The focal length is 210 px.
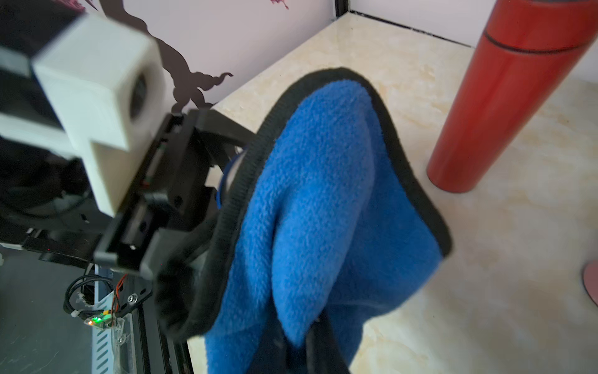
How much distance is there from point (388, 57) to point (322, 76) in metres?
0.579

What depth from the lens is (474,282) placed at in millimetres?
268

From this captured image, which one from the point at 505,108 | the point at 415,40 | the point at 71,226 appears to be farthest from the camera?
the point at 415,40

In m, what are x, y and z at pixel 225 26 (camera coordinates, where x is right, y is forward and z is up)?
(-0.170, 0.537, 0.368)

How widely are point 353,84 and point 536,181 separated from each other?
0.437m

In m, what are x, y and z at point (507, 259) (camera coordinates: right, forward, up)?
(0.285, 0.275, -0.098)

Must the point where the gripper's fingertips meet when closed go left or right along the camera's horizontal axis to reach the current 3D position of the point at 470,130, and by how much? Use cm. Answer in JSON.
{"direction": "right", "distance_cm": 19.0}

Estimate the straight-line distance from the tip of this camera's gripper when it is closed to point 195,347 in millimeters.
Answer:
297

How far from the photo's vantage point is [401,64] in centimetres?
51.6

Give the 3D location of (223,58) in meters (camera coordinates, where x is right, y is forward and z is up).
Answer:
(-0.187, 0.576, 0.311)

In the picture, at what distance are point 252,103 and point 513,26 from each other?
1.639 feet

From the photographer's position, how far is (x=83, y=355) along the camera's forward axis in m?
0.339

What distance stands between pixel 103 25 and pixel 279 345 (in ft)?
0.372

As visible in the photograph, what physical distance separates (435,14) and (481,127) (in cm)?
40.3

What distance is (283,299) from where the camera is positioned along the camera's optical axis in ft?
0.216

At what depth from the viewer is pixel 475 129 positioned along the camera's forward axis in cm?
21.7

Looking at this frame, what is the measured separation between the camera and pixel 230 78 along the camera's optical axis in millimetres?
616

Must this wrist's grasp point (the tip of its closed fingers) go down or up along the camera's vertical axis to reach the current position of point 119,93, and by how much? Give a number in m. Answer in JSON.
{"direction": "up", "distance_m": 0.075}

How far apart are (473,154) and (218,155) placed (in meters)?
0.285

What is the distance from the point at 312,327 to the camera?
7.2cm

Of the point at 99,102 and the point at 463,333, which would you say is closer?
the point at 99,102

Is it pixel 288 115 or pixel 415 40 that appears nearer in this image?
pixel 288 115

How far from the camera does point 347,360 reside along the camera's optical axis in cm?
8.9

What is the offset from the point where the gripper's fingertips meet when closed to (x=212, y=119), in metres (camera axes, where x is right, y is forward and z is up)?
(-0.055, 0.050, 0.089)

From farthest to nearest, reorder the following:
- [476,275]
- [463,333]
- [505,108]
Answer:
[476,275]
[463,333]
[505,108]

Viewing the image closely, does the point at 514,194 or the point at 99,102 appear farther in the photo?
the point at 514,194

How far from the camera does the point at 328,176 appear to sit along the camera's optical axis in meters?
0.068
